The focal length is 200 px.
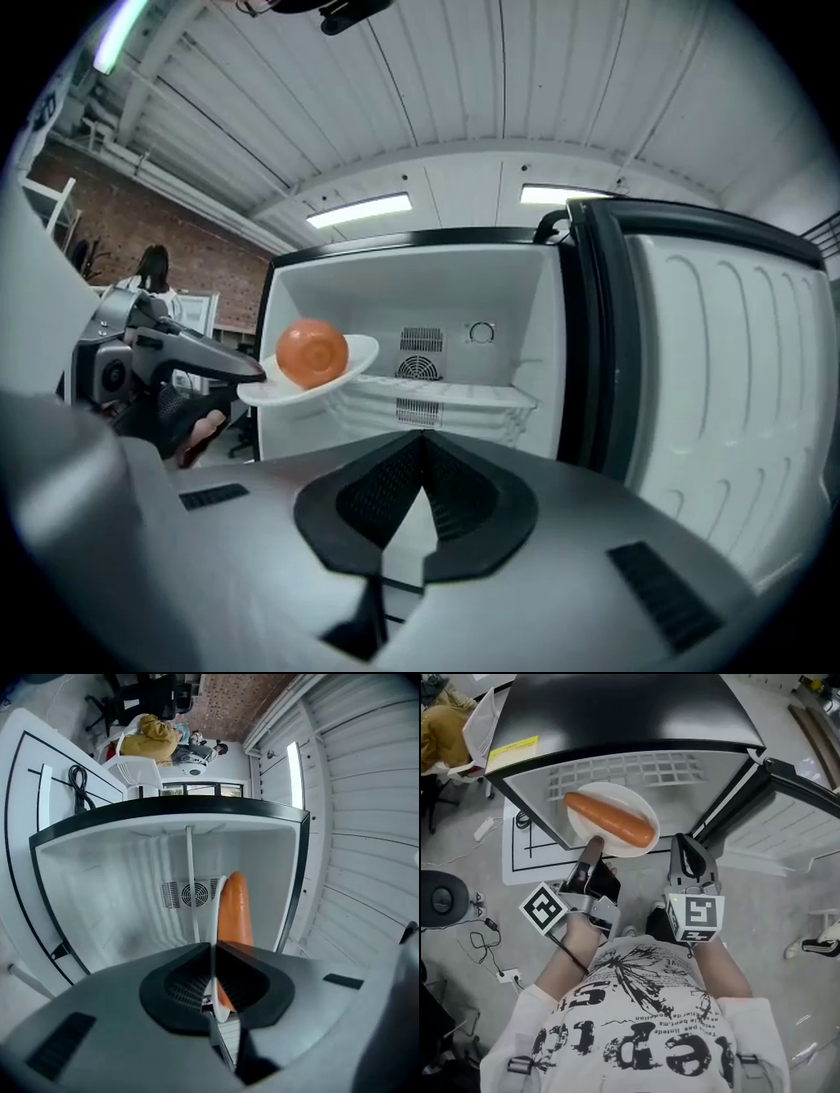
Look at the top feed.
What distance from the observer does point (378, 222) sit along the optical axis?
8.107ft

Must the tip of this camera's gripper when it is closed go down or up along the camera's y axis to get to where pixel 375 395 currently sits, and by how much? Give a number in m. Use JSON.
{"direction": "down", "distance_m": 0.079}

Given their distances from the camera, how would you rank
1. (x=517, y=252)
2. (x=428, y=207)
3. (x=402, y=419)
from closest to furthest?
(x=517, y=252) → (x=402, y=419) → (x=428, y=207)

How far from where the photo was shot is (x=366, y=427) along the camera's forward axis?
1.307 feet

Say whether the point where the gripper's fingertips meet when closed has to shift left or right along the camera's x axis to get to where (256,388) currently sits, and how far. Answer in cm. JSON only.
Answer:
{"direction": "left", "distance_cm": 12.2}

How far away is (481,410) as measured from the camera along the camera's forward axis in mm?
342

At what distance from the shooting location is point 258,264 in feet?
7.499

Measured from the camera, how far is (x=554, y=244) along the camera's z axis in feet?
0.525

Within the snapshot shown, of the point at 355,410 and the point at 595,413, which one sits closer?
the point at 595,413

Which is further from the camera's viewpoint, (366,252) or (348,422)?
(348,422)

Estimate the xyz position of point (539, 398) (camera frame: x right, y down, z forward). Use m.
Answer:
(0.119, 0.065, 0.175)

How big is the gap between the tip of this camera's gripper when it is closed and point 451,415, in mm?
279

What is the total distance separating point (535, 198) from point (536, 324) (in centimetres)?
185.3

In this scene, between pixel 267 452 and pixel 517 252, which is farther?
pixel 267 452

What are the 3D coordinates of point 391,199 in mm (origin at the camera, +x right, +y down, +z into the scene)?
(-269, -1218, 1598)

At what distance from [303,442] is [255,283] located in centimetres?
305.8

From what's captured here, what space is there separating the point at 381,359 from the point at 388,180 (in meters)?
2.127

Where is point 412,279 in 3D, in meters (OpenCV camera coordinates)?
(-0.011, -0.072, 0.255)

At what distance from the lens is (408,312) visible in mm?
399

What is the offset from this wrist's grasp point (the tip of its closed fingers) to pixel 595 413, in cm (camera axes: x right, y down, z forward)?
(12.2, 0.0, -0.6)

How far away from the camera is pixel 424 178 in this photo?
1.711 meters

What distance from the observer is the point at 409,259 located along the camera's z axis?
20.9 centimetres

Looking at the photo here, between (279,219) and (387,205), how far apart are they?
5.870ft

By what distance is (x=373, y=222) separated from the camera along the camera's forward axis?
2477 mm

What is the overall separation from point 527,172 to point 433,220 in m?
1.294

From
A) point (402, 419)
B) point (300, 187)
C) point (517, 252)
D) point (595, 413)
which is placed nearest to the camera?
point (595, 413)

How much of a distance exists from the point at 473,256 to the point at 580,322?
117mm
